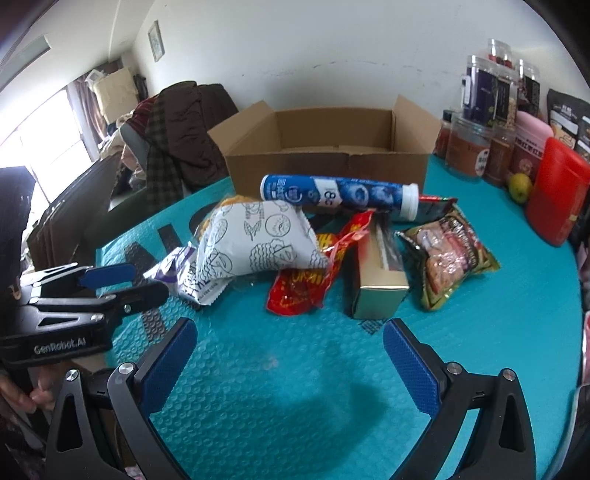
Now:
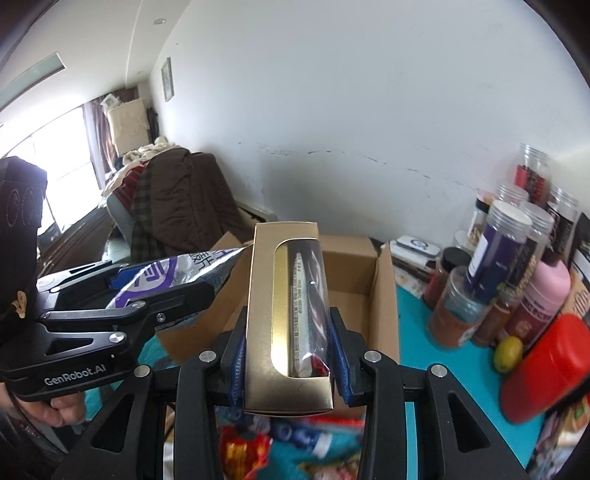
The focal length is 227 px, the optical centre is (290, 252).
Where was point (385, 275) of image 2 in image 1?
[402, 107]
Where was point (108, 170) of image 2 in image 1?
[99, 141]
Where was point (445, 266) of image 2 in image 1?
[446, 119]
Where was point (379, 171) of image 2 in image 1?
[379, 71]
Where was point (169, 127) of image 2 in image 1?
[160, 84]
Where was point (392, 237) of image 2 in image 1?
hidden
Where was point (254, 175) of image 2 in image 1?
[259, 100]
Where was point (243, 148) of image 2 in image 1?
[247, 78]
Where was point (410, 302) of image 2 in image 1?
hidden
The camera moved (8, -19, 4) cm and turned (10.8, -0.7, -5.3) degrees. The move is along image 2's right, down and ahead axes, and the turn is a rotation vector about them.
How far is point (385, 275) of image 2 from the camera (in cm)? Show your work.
Same point in image 1: (402, 107)
Lens distortion: too large to triangulate
Depth ≈ 27.5 cm
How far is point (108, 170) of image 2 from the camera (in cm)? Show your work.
Same point in image 1: (99, 141)
Lens distortion: too large to triangulate
Depth ≈ 214.4 cm
